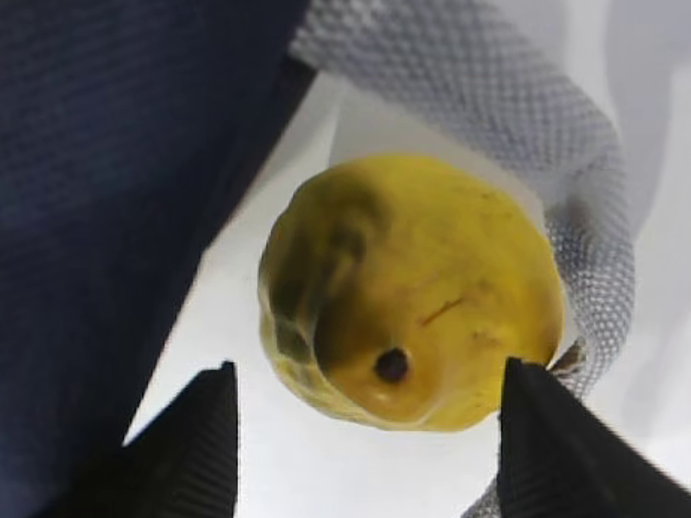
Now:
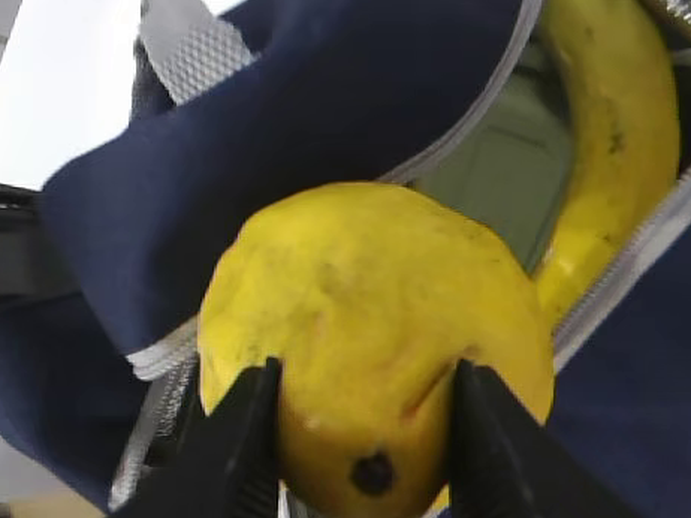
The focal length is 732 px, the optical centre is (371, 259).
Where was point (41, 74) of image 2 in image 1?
out of view
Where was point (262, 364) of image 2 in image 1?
moved
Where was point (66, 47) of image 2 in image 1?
out of view
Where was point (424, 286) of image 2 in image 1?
moved
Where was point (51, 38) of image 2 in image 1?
out of view
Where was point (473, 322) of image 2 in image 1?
moved
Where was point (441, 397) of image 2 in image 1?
moved
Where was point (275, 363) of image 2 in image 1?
moved
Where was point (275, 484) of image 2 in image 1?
on the gripper
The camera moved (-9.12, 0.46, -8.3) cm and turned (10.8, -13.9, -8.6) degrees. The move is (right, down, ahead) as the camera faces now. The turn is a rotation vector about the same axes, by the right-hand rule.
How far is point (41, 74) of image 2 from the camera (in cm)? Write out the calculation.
Same point in image 1: out of view, so can't triangulate
Depth by eye ≈ 59.0 cm
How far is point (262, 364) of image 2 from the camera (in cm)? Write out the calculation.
Same point in image 1: it moved, so can't triangulate
Depth by eye ≈ 11.2 cm
